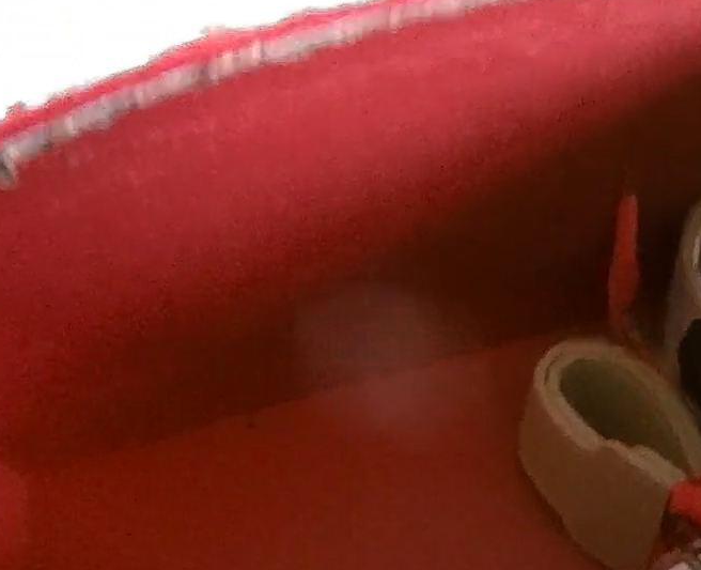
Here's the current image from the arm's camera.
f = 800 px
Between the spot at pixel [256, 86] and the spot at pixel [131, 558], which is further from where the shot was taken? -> spot at pixel [131, 558]
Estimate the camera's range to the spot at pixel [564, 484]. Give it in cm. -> 18.8
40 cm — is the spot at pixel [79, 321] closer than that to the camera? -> yes
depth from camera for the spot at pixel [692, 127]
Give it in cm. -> 18.5
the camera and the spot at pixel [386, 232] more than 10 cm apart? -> yes
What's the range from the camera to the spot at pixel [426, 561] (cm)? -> 20.7
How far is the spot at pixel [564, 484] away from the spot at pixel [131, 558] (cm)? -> 12.9
